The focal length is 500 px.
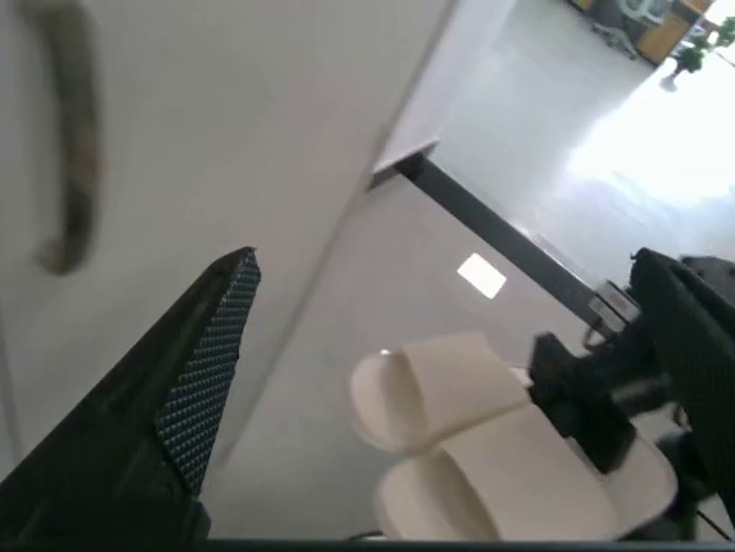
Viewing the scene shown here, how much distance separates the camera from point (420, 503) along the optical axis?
1.102 ft

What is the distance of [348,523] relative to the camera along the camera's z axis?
743 mm

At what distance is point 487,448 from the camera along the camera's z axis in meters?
0.347

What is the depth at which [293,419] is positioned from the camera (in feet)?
2.734

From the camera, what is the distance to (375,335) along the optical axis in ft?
3.465

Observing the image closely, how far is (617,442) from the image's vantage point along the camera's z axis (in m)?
0.347

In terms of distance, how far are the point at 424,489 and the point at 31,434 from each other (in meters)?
0.234

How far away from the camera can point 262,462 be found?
76.7 centimetres

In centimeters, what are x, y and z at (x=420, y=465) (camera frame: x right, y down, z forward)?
(3.8, 13.6, 35.5)

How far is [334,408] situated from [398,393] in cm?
50.3

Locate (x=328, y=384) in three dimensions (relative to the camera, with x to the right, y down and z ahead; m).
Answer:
(-0.069, 0.195, 0.905)

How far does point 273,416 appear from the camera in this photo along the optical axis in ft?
2.716

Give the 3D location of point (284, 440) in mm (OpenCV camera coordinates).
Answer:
(-131, 262, 802)

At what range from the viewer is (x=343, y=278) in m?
1.120
